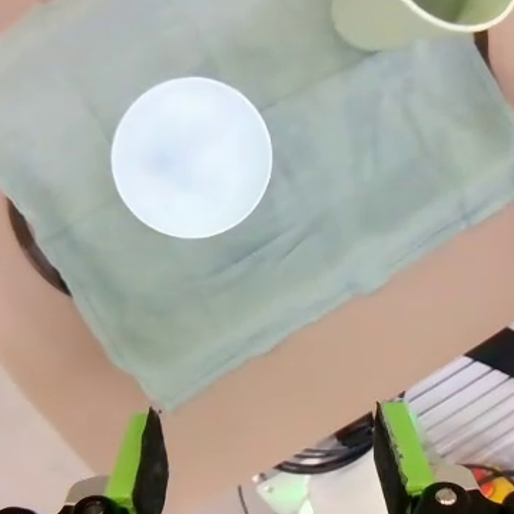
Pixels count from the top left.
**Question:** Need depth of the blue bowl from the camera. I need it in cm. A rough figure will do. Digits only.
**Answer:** 36

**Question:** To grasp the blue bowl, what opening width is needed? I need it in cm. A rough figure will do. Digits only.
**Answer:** 12

